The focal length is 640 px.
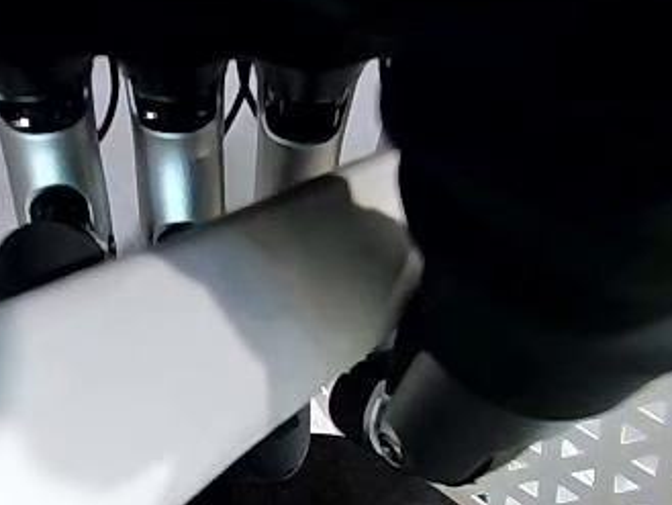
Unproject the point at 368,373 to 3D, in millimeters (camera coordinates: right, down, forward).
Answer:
(6, 21, 109)

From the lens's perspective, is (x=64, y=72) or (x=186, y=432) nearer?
(x=186, y=432)

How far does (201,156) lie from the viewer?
0.12m

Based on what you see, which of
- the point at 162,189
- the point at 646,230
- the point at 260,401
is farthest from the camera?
the point at 162,189

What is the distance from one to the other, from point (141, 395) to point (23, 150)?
5.8 centimetres

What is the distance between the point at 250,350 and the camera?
81 millimetres

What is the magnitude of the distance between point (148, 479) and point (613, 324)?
5.2cm

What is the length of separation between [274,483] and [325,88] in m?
0.07

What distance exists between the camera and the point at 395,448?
10.3cm

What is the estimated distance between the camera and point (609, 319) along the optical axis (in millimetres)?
68

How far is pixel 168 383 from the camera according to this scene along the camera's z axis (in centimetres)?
7.2

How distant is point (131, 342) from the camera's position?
70 millimetres

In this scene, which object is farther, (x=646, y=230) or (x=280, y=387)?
(x=280, y=387)

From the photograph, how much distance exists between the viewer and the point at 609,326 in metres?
0.07

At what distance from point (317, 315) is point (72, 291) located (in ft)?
0.11

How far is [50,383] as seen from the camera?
0.207 feet

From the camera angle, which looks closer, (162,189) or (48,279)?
(48,279)

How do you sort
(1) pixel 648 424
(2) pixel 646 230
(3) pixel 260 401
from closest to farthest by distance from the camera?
(2) pixel 646 230 < (3) pixel 260 401 < (1) pixel 648 424

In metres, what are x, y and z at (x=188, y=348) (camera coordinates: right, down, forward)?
(-0.018, 0.012, 0.075)

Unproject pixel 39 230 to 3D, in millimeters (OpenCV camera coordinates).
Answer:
(-48, -4, 100)

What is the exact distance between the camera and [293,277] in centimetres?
8.9

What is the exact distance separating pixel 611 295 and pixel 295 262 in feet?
0.13
